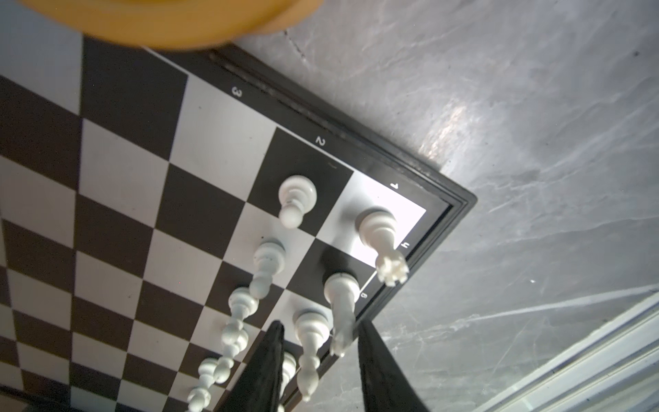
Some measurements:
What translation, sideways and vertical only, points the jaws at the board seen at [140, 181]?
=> 8.0 centimetres to the left, 4.9 centimetres up.
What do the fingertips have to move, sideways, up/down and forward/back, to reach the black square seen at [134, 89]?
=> 7.1 centimetres to the left, 8.4 centimetres up, 3.7 centimetres forward.
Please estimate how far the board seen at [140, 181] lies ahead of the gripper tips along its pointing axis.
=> Around 3.6 centimetres.
